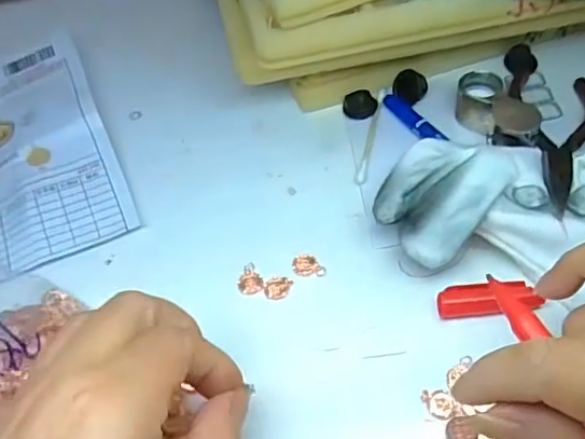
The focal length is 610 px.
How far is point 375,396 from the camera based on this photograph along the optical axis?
0.247 metres

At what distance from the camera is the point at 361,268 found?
11.23 inches

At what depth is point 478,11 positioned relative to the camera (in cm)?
29.5

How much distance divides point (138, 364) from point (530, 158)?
0.202 m

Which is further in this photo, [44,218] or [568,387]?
[44,218]

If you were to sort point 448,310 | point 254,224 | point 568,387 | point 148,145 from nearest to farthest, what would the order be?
point 568,387
point 448,310
point 254,224
point 148,145

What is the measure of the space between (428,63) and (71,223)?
22.0cm

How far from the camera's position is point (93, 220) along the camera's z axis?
312 mm

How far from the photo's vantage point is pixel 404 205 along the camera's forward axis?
0.271 metres

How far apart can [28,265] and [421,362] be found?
18.8cm

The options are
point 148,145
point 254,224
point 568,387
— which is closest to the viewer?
point 568,387

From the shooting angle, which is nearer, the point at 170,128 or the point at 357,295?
the point at 357,295

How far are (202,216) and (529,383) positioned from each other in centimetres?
18.7

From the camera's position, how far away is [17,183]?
0.327 metres

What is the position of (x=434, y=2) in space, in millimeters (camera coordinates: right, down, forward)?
(68, -103, 291)

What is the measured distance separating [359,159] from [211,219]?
0.084 meters

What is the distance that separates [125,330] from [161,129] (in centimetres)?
17.0

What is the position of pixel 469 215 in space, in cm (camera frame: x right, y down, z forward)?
(7.7, -0.2, 26.1)

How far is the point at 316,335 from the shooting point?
26.6 centimetres

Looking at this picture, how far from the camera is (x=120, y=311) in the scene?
0.669ft

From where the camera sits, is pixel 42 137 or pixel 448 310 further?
pixel 42 137

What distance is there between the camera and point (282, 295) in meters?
0.281

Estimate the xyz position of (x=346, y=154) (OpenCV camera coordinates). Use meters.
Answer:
(0.030, -0.035, 0.329)
